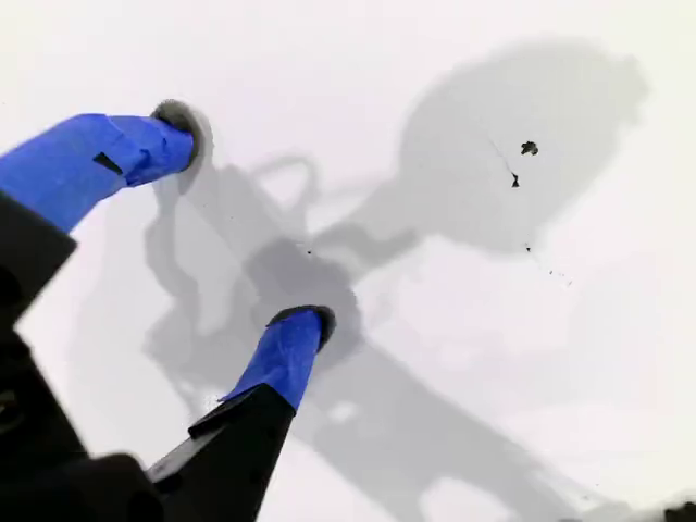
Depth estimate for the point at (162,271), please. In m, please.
0.149 m
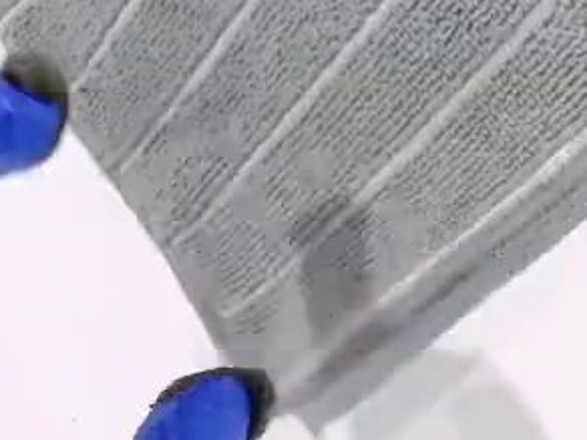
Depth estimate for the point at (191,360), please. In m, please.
0.236 m
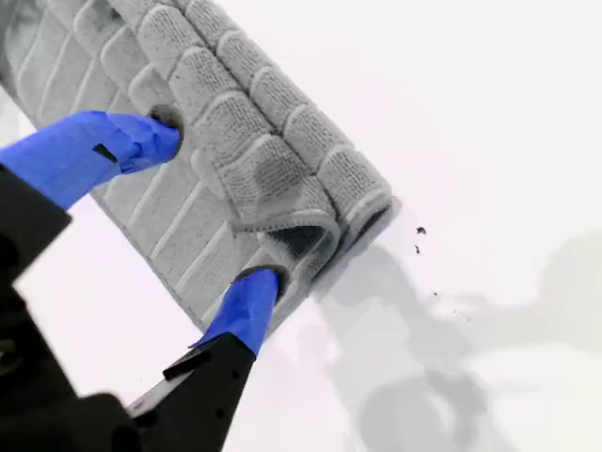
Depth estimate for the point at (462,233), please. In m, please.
0.175 m
